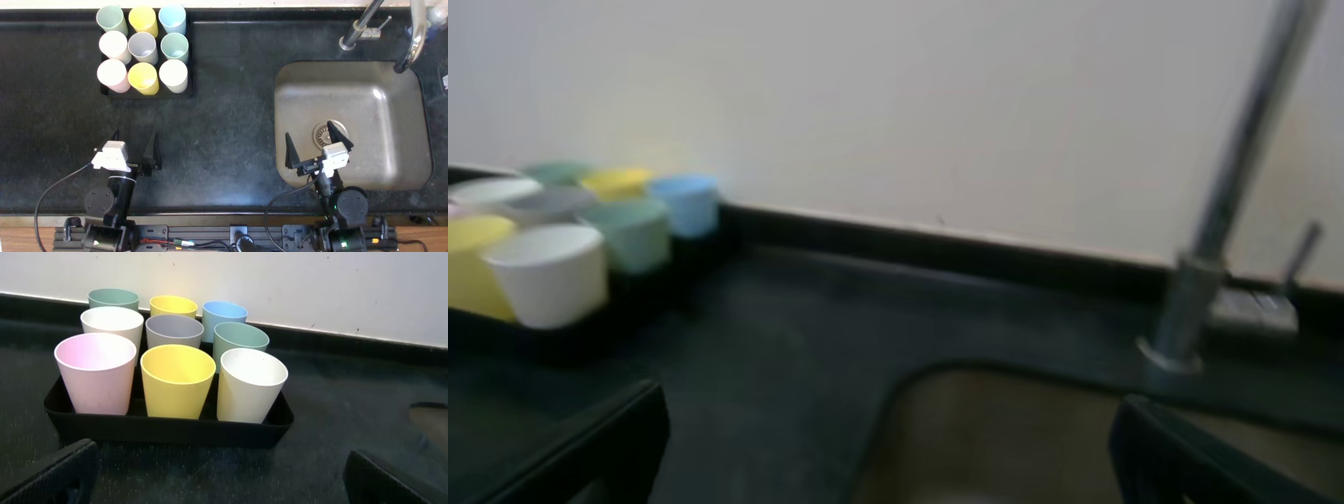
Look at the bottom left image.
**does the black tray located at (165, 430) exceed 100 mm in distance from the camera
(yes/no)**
Yes

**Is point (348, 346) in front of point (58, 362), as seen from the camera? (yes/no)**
No

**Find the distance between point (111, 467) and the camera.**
243 mm

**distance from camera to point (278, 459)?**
293 mm

